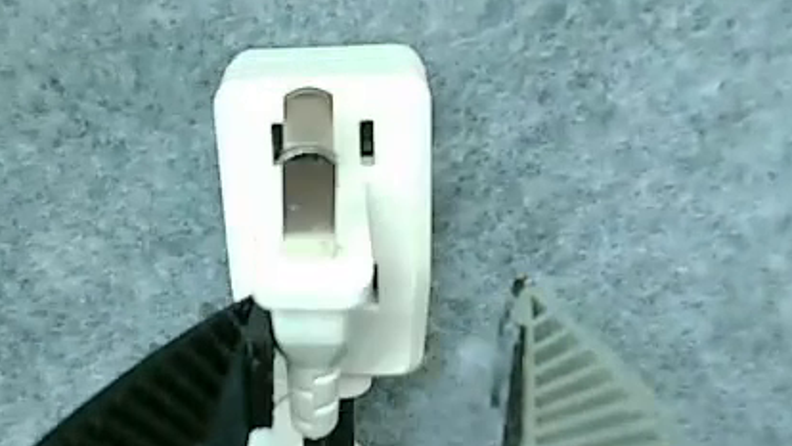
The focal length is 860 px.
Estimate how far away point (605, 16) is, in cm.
12.6
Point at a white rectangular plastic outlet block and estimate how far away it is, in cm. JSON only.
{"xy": [375, 85], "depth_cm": 11.4}
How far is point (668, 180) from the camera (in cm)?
13.6
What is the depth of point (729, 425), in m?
0.155
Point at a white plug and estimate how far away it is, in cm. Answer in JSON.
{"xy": [324, 129], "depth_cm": 11.1}
